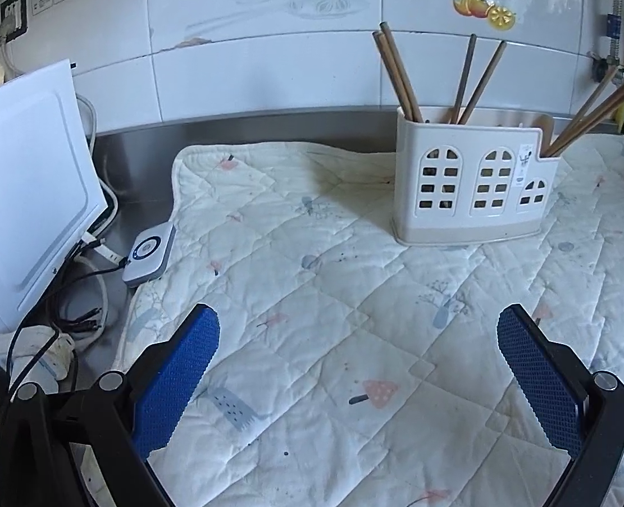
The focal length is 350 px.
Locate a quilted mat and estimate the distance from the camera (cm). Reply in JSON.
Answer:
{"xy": [383, 324], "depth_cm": 29.5}

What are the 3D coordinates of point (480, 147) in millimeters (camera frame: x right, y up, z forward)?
(163, 101, 296)

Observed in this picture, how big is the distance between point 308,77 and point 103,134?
1.135ft

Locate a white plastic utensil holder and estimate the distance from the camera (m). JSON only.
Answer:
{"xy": [473, 183], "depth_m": 0.323}

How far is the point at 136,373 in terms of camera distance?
0.259 ft

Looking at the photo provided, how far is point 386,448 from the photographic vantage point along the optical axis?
0.680 feet

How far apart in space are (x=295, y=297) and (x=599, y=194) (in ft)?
1.677

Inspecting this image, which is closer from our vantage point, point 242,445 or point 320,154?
point 242,445

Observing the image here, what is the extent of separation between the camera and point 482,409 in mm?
217

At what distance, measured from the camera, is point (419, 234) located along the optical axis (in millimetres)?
369

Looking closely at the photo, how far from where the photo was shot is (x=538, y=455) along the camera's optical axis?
0.579 feet

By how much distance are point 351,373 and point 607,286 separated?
297mm

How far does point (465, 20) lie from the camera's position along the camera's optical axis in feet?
1.169

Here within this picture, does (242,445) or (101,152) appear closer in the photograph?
(242,445)

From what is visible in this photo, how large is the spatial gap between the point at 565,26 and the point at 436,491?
60.2 cm

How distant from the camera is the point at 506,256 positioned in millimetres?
341

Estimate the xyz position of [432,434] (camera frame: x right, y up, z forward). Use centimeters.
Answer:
(7.9, -13.1, 21.0)

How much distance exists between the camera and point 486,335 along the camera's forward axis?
26.9 cm

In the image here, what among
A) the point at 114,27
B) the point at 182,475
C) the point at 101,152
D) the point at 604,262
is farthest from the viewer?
the point at 101,152
